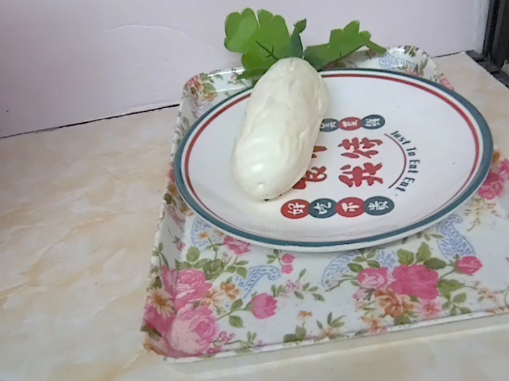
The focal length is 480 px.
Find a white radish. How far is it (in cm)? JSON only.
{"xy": [286, 106], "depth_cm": 29.8}
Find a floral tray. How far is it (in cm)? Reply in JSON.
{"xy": [234, 296], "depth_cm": 26.4}
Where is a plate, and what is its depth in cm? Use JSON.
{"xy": [405, 138], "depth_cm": 34.9}
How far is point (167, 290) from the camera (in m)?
0.262
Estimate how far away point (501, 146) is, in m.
0.354
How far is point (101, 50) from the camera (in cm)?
44.8
